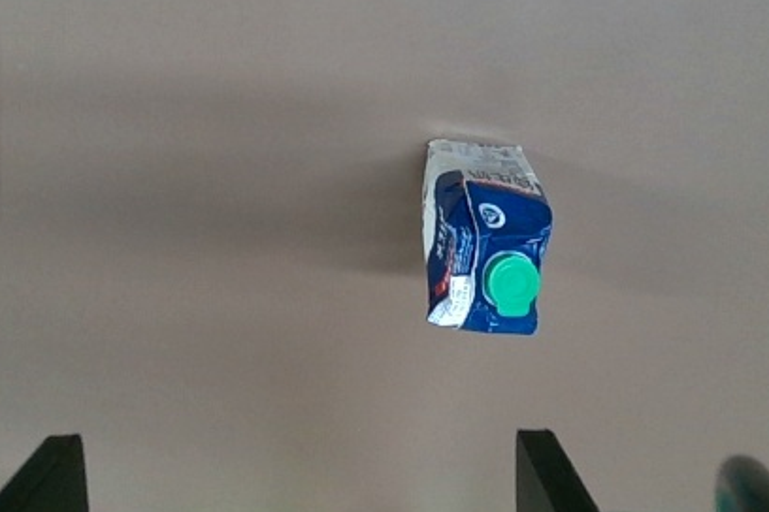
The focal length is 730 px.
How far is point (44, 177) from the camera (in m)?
0.640
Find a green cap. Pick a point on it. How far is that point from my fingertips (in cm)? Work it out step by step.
Where the fingertips would meet: pixel (301, 443), depth: about 16.4 cm
Green cap: pixel (509, 273), depth: about 41.7 cm
Forward = object depth - fingertip depth = 41.7 - 16.4 = 25.3 cm
Right of the fingertips: about 10.3 cm
Down from the fingertips: about -0.5 cm
Straight-line distance = sqrt(forward^2 + right^2 + down^2) = sqrt(25.3^2 + 10.3^2 + (-0.5)^2) = 27.3 cm
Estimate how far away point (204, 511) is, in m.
0.714
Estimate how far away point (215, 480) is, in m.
0.704
